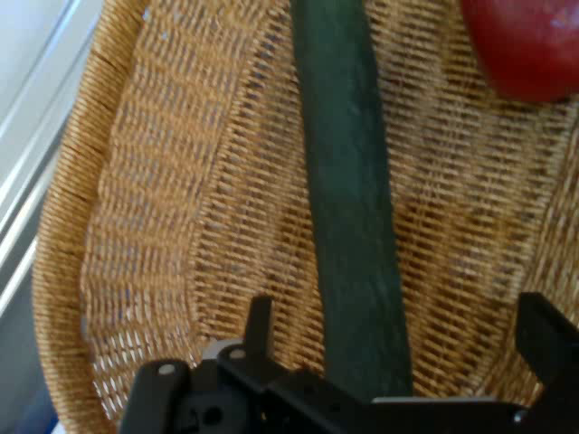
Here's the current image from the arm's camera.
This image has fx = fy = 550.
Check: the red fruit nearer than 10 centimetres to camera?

No

